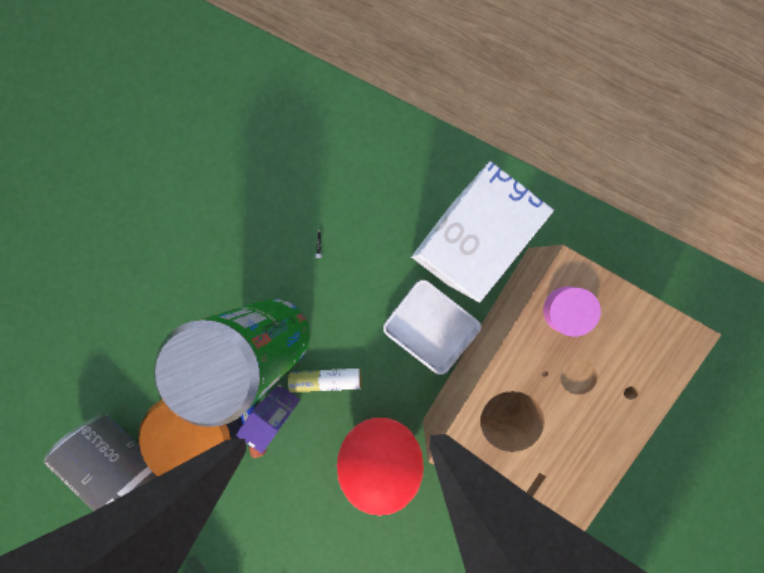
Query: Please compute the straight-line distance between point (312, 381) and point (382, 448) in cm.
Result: 9 cm
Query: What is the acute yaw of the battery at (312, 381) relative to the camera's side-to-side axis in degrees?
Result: 4°
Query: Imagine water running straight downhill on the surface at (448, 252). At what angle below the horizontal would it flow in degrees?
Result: 0°
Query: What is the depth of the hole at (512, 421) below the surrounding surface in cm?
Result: 6 cm
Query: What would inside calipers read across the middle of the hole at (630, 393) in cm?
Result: 1 cm
